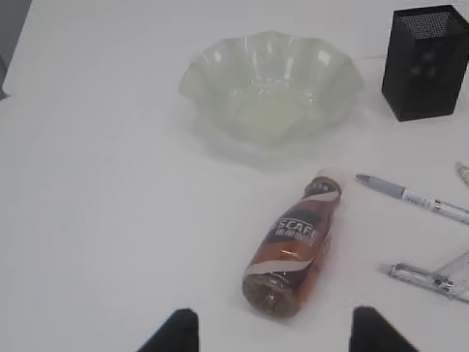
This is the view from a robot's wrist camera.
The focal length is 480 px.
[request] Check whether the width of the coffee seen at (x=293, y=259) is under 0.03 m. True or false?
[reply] false
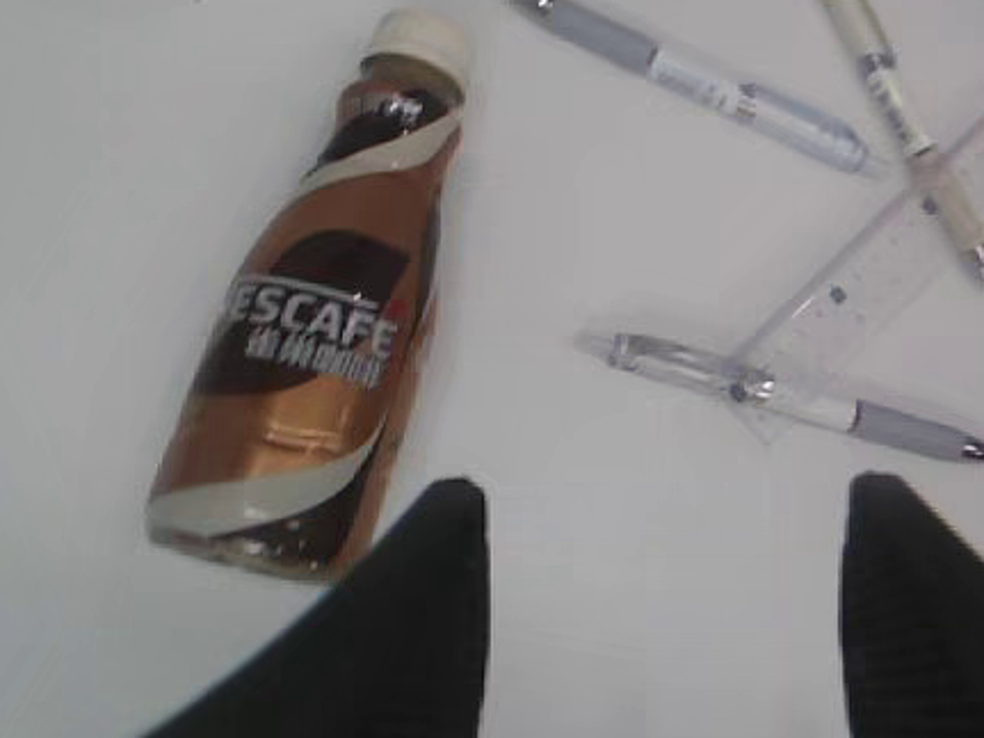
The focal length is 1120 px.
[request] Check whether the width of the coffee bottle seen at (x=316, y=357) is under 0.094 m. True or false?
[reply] true
